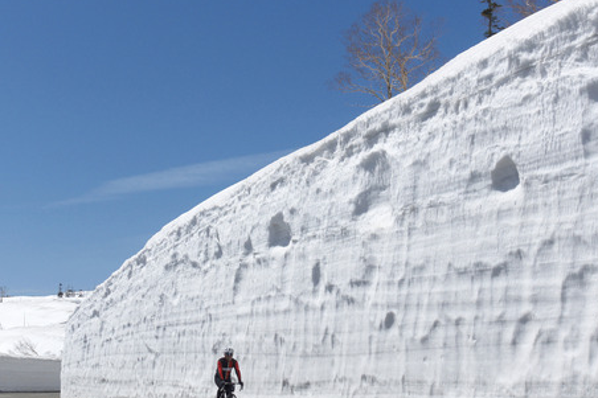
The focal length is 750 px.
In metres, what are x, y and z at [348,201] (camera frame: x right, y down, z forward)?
(1.10, 0.06, 16.91)

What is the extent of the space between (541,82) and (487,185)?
75.4 inches

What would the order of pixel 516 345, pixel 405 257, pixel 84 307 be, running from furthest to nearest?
1. pixel 84 307
2. pixel 405 257
3. pixel 516 345

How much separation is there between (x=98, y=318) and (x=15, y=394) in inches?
418

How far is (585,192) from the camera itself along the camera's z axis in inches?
443

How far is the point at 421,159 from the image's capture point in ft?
48.7

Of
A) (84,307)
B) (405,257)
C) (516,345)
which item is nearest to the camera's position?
(516,345)

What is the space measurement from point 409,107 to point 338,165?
9.19 ft

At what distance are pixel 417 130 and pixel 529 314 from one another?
5011mm

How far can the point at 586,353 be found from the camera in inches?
413

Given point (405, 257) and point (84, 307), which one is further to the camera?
point (84, 307)

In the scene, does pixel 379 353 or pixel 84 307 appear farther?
pixel 84 307

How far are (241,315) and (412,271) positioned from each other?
686cm

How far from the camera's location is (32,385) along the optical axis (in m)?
49.3

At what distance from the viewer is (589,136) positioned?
11.5m

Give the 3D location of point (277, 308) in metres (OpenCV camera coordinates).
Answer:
(-0.53, 2.66, 18.20)

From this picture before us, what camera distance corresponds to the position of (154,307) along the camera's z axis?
25197mm

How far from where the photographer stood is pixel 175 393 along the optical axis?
22.2 m

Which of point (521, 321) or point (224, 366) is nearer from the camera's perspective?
point (521, 321)

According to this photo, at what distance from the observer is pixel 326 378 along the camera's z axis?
51.7 ft

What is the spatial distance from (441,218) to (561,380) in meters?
4.00

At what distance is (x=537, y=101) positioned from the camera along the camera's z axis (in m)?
12.6

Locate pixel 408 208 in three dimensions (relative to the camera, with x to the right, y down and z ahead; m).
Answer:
(2.13, 0.18, 14.84)
